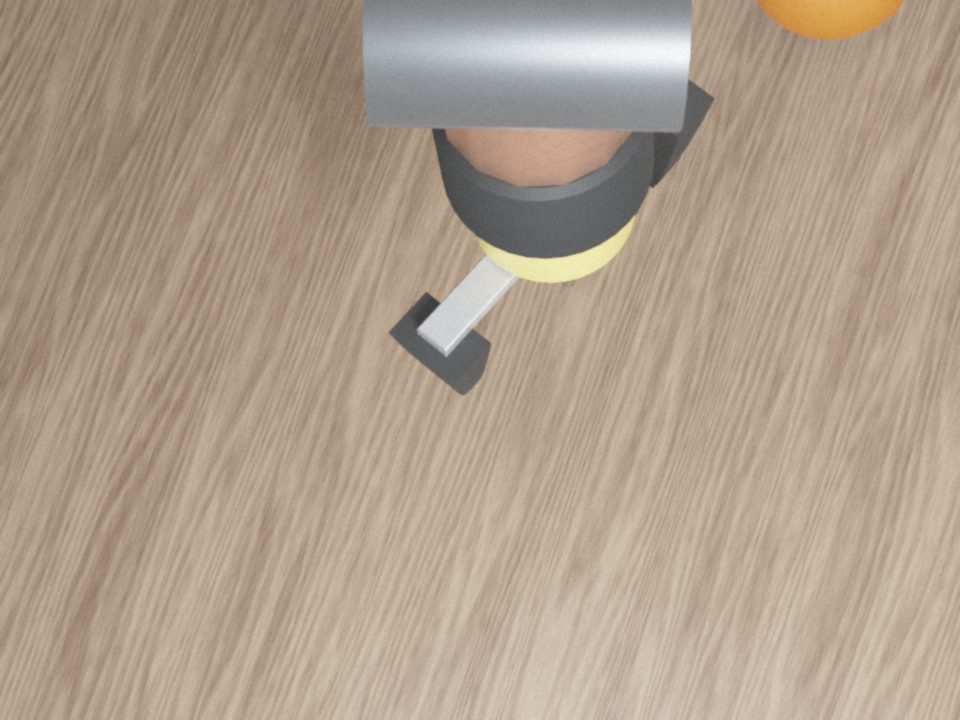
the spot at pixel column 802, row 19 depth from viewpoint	110.3 cm
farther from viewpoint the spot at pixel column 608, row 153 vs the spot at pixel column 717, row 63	the spot at pixel column 717, row 63
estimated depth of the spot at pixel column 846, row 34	111.2 cm
